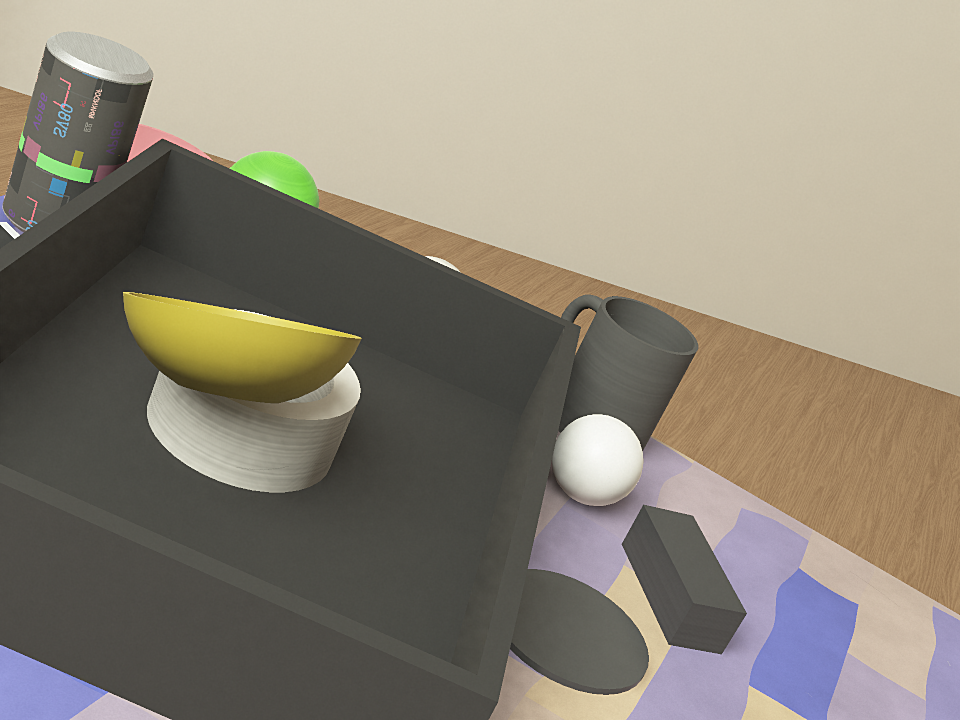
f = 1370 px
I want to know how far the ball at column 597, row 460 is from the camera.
Roughly 826 millimeters.
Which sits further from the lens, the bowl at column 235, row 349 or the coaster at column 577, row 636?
The coaster.
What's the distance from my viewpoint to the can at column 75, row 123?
Roughly 834 millimeters.
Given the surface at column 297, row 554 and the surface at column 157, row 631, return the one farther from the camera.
The surface at column 297, row 554.
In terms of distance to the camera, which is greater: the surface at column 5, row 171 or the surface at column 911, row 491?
The surface at column 911, row 491.
